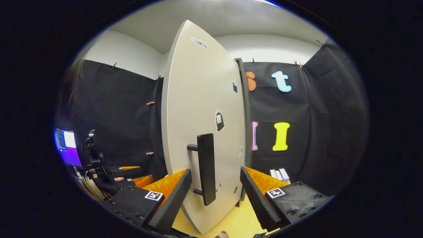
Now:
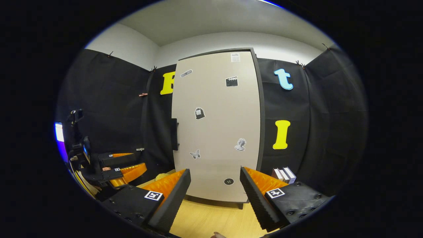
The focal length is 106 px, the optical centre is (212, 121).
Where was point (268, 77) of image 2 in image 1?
[266, 81]
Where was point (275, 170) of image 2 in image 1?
[271, 170]
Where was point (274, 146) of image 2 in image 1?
[274, 148]
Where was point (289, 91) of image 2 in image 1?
[288, 93]
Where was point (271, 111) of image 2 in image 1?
[270, 114]
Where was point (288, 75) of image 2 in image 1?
[286, 77]
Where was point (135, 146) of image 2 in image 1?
[145, 150]
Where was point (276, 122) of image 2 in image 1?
[275, 124]
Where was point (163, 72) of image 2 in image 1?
hidden
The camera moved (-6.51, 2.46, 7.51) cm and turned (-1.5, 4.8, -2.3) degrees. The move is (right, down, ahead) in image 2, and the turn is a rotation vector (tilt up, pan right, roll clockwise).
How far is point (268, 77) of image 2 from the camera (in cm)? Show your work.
In image 1: (266, 81)
Lens distortion: too large to triangulate
Estimated depth: about 82.3 cm
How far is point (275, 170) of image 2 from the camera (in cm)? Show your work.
In image 1: (271, 170)
Lens distortion: too large to triangulate
Estimated depth: about 51.3 cm
